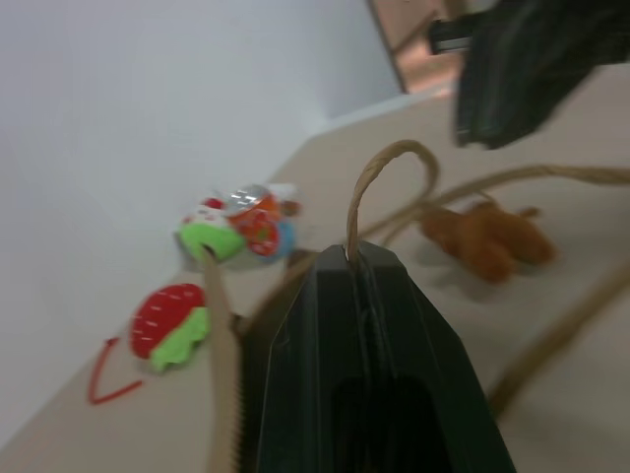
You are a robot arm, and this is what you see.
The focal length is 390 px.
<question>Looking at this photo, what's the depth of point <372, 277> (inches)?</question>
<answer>Roughly 2.9 inches.</answer>
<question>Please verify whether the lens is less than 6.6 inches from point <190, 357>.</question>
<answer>No.</answer>
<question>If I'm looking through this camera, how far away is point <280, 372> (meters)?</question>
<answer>Roughly 0.062 meters.</answer>
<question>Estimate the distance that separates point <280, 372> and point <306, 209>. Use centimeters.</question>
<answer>Roughly 51.6 centimeters.</answer>
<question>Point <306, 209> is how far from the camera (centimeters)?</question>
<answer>Roughly 57.4 centimeters.</answer>
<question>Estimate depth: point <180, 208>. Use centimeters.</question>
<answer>Roughly 63.8 centimeters.</answer>
